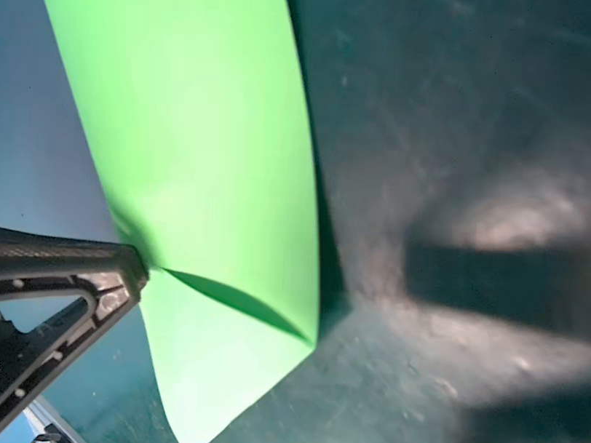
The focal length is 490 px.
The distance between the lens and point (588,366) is 3 inches.
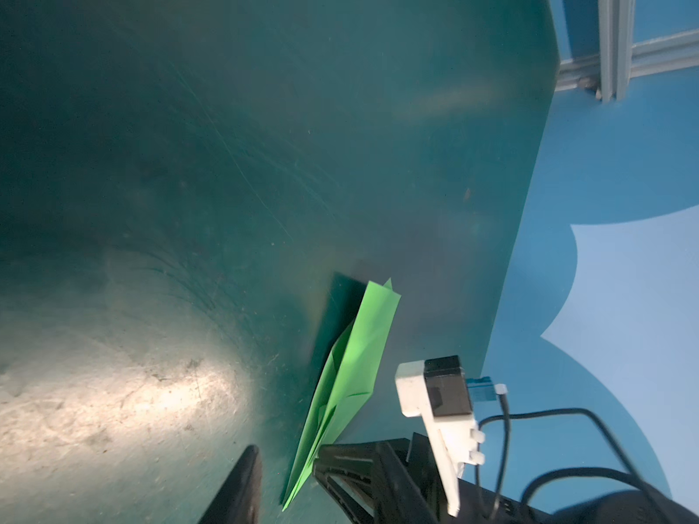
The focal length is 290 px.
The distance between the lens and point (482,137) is 16 inches.
